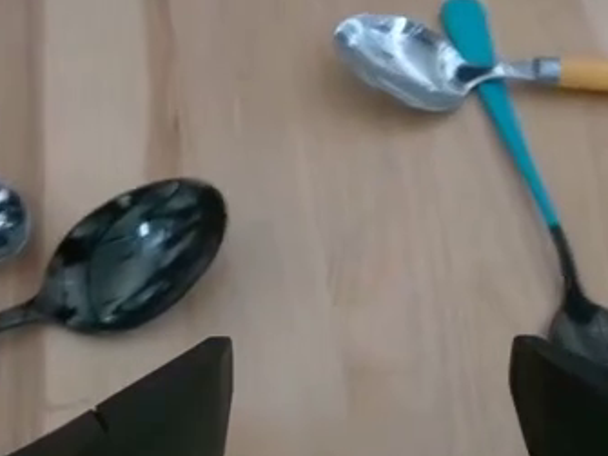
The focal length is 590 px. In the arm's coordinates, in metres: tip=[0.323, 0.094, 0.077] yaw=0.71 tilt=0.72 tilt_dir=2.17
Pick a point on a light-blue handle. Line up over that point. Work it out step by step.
Light-blue handle: pixel (461, 15)
Spot straight below the gripper: (321, 405)
Offset right in the image ≈ 0.061 m
Offset up in the image ≈ 0.163 m
Image right, in the arm's axes = (cos(yaw), sin(yaw)) = (cos(0.71), sin(0.71)) = (0.758, 0.652)
Image up, in the arm's axes = (-sin(yaw), cos(yaw)) = (-0.652, 0.758)
Move = offset right × image right + offset up × image up = 0.061 × (0.758, 0.652) + 0.163 × (-0.652, 0.758) = (-0.060, 0.163) m
Target = tip + move = (0.323, 0.094) + (-0.060, 0.163) = (0.263, 0.257) m
Length of the move = √((-0.060)² + 0.163²) = 0.174 m
Lined up before the move (within 0.02 m)? 0.174 ≥ 0.02, so no
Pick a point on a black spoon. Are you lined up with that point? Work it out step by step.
Black spoon: pixel (594, 333)
Spot straight below the gripper: (321, 405)
Offset right in the image ≈ 0.092 m
Offset up in the image ≈ 0.024 m
Image right, in the arm's axes = (cos(yaw), sin(yaw)) = (cos(0.71), sin(0.71)) = (0.758, 0.652)
Image up, in the arm's axes = (-sin(yaw), cos(yaw)) = (-0.652, 0.758)
Move = offset right × image right + offset up × image up = 0.092 × (0.758, 0.652) + 0.024 × (-0.652, 0.758) = (0.054, 0.078) m
Target = tip + move = (0.323, 0.094) + (0.054, 0.078) = (0.377, 0.172) m
Length of the move = √(0.054² + 0.078²) = 0.095 m
Lined up (within 0.02 m)? 0.095 ≥ 0.02, so no
